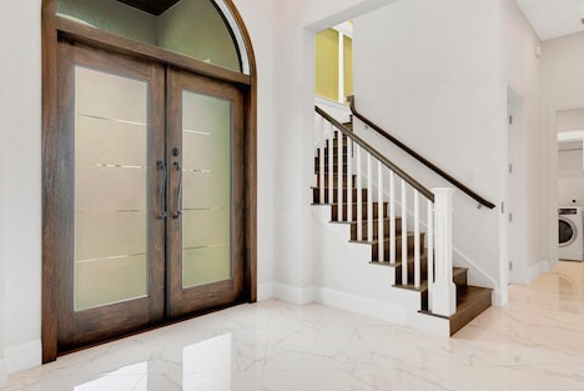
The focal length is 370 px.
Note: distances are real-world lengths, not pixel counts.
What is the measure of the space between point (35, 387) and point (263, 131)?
8.46 ft

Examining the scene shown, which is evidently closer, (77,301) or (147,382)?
(147,382)

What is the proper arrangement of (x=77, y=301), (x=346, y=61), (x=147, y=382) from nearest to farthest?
1. (x=147, y=382)
2. (x=77, y=301)
3. (x=346, y=61)

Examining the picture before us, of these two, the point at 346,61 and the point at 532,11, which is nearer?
the point at 532,11

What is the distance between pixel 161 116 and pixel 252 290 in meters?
1.78

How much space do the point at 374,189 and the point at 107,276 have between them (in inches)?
120

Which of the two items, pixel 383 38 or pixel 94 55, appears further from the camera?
pixel 383 38

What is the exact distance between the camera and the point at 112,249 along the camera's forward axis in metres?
2.75

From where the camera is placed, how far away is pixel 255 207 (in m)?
3.59

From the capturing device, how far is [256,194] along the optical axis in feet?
11.8

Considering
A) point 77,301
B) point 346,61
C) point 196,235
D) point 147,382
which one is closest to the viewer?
point 147,382

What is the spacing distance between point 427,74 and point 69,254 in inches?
150

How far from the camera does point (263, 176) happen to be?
3667 millimetres

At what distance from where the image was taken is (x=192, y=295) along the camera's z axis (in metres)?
3.21

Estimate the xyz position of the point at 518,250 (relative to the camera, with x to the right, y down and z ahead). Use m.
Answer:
(2.75, 0.66, 4.39)

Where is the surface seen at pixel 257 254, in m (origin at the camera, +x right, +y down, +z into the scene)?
(-0.33, 0.57, 3.63)

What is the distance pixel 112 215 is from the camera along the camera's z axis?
108 inches

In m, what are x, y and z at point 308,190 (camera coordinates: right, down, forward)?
(0.17, -0.05, 3.60)

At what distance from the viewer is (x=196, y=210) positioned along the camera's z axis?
326 centimetres

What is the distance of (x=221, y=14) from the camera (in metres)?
3.45

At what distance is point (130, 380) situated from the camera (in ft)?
6.92

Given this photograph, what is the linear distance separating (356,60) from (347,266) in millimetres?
2776

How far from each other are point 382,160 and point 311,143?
28.7 inches
